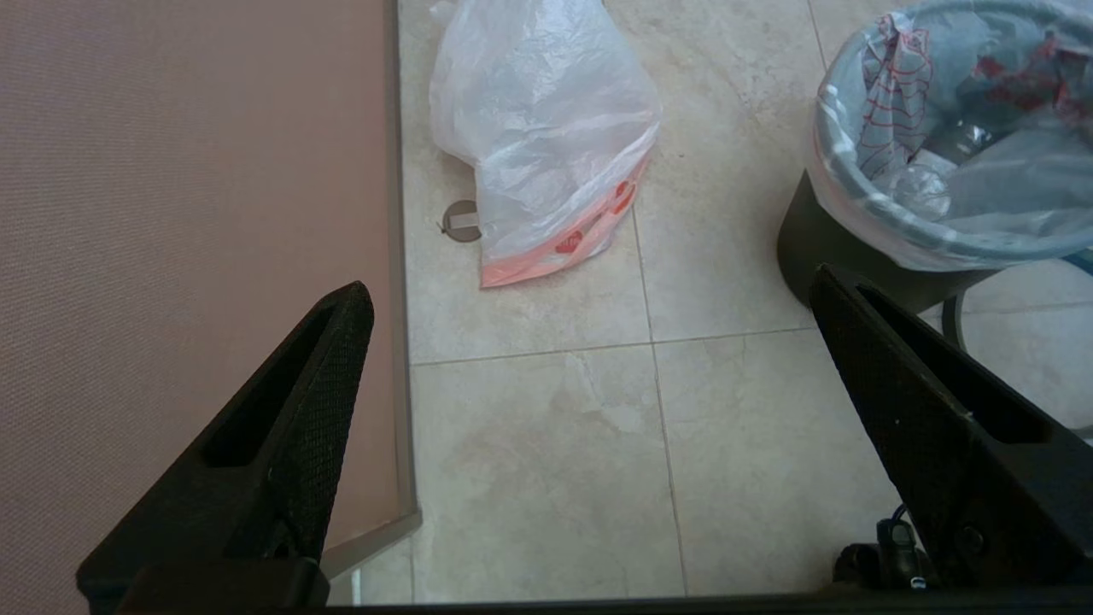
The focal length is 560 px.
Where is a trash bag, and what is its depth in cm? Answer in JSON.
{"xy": [544, 105], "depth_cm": 62.0}
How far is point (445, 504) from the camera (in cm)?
62.4
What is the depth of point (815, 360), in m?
0.686
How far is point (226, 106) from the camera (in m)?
0.453
